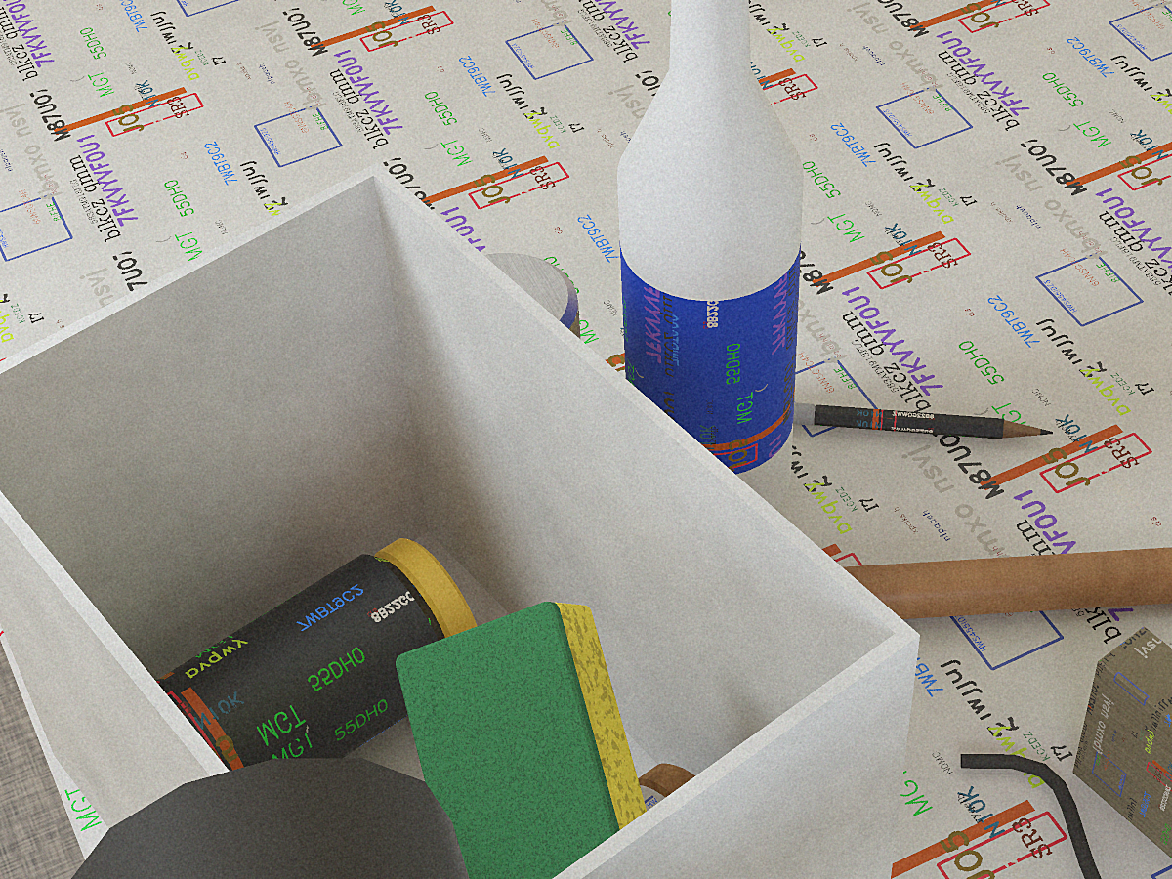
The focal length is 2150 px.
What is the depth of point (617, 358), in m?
1.066
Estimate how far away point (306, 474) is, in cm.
91.1
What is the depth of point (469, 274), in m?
0.804
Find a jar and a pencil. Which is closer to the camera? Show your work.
Jar: pixel (320, 661), depth ≈ 86.5 cm
Pencil: pixel (911, 422), depth ≈ 101.8 cm
Depths: 86.5 < 101.8
Closer: jar
